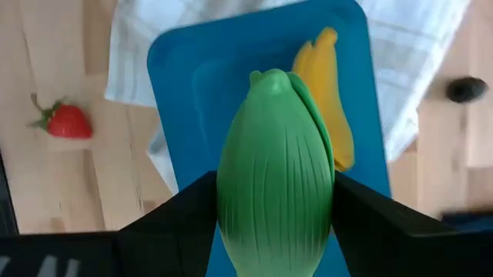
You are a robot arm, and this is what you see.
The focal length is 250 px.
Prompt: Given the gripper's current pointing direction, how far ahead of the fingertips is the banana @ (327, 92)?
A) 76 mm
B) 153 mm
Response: A) 76 mm

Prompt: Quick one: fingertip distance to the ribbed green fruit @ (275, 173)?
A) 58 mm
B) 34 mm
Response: B) 34 mm

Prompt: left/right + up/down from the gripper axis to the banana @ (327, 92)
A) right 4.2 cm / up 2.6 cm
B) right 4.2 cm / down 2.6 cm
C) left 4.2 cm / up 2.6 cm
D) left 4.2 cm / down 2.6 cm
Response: A) right 4.2 cm / up 2.6 cm

